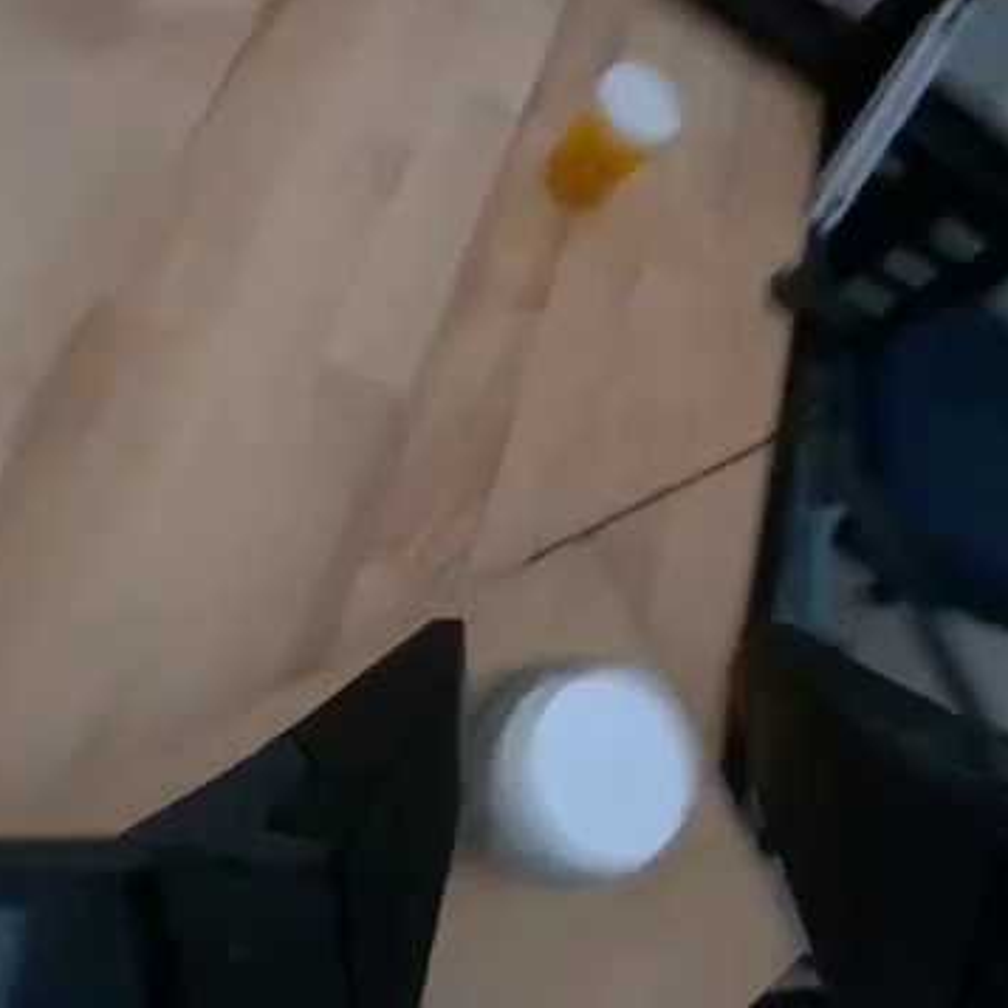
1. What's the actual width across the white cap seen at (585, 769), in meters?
Approx. 0.055 meters.
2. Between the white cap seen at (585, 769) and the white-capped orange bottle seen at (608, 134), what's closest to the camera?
The white cap.
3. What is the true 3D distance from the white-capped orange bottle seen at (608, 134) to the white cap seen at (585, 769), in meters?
Approx. 0.332 meters.
